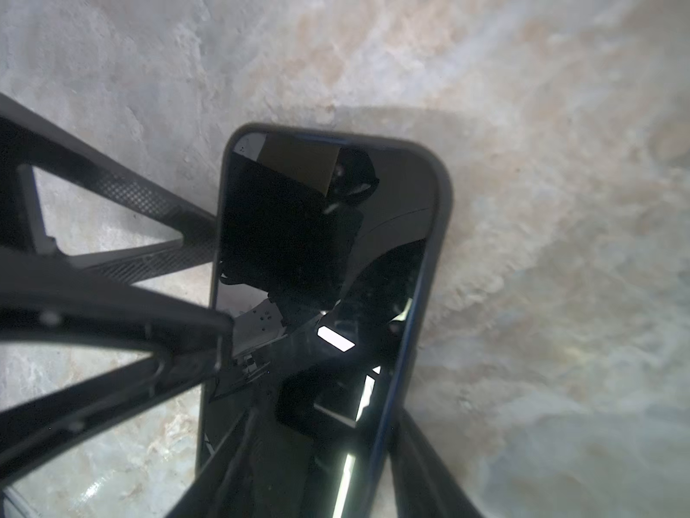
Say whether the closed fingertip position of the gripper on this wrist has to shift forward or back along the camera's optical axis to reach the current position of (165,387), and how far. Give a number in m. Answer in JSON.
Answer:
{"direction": "back", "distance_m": 0.031}

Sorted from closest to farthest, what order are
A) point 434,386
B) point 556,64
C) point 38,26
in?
point 556,64
point 434,386
point 38,26

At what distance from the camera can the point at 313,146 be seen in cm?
8.5

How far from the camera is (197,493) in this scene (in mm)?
59

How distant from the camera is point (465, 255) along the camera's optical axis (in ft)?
0.28

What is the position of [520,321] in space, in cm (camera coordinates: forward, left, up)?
(8.2, -4.7, -1.6)

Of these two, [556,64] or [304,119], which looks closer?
[556,64]

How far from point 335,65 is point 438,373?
9.3 cm

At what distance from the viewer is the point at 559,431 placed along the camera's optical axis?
0.272 feet

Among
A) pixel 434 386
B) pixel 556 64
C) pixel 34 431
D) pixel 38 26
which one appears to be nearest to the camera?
pixel 34 431

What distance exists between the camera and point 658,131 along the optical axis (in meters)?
0.07

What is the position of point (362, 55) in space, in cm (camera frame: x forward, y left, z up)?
(8.5, -0.5, 5.5)

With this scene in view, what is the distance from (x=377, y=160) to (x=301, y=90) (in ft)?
0.12

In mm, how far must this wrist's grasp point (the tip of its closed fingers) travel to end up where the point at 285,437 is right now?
16

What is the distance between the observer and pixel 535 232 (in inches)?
3.06

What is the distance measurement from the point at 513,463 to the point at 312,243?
84mm

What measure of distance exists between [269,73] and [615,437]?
0.14 meters

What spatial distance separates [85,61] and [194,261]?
0.11 meters

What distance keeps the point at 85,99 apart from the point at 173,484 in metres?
0.18

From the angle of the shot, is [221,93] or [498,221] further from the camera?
[221,93]

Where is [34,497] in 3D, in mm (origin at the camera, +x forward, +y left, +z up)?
(213, 250, -180)

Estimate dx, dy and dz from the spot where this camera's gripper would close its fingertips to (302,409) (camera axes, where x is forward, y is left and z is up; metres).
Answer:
(0.003, 0.006, 0.003)

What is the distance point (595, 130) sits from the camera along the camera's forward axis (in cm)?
7.1

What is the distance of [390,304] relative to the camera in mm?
85

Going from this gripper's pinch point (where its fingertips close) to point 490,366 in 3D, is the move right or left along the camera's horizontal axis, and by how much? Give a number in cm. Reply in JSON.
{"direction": "right", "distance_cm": 4.9}

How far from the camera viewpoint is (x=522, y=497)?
0.09 m

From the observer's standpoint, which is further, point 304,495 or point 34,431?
point 304,495
